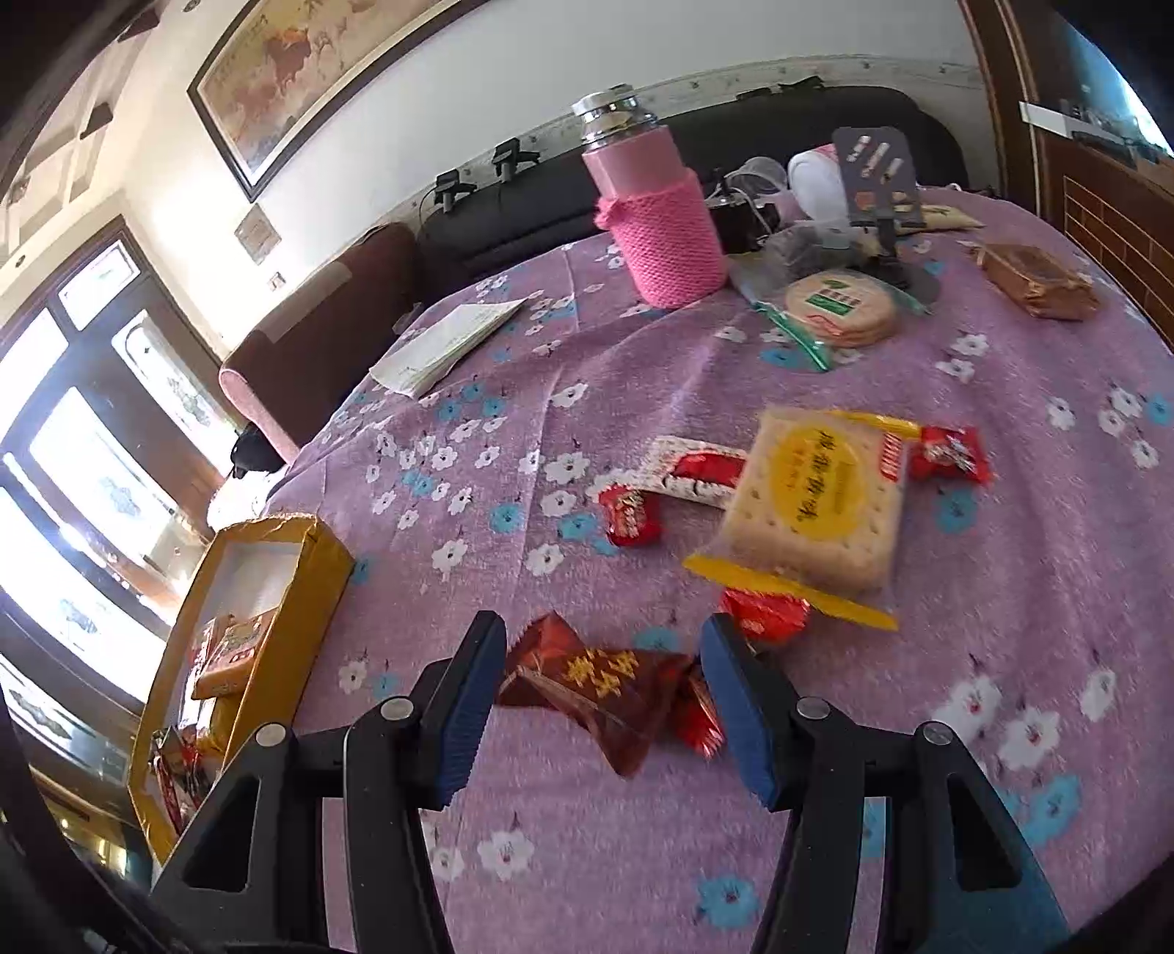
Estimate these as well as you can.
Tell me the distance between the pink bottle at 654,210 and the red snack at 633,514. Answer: About 22 cm.
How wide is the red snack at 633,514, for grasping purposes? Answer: About 2 cm.
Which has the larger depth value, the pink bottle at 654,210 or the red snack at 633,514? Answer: The pink bottle.
